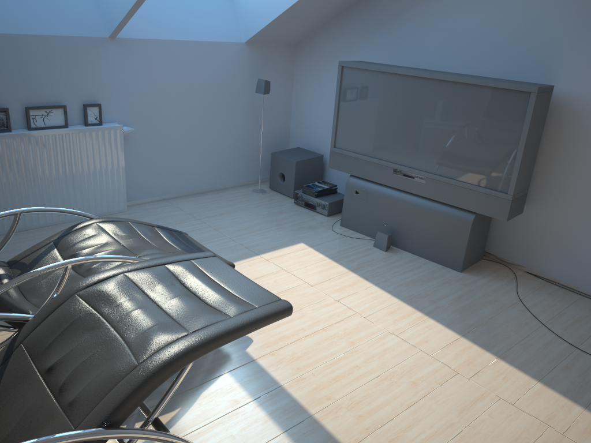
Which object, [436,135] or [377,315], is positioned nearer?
[377,315]

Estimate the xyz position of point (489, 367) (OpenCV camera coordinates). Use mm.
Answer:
(1093, 820, 2880)

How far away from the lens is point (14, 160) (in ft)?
12.9

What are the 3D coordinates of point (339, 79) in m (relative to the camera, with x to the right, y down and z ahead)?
(0.38, -1.23, 4.44)

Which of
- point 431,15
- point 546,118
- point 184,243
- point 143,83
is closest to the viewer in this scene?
point 184,243

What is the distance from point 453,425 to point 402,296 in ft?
4.01

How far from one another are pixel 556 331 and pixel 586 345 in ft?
0.60

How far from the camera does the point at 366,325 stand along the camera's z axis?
3.20 m

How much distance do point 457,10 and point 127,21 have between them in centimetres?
263

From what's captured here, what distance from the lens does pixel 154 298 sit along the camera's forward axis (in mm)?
2013

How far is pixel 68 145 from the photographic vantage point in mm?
4173

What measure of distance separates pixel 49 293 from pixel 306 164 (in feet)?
10.7

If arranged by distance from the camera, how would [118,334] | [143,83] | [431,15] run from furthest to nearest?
[143,83], [431,15], [118,334]

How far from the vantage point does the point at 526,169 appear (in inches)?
144

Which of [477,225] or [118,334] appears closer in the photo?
[118,334]

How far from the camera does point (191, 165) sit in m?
5.15

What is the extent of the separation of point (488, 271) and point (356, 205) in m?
1.24

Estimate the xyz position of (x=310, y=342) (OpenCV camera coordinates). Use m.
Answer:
(0.09, 0.71, 2.98)

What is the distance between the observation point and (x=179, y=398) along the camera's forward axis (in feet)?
8.10

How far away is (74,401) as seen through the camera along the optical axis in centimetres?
163

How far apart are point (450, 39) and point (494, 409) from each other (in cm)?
294

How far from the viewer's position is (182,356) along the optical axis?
166 centimetres

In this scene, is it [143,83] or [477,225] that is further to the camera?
[143,83]
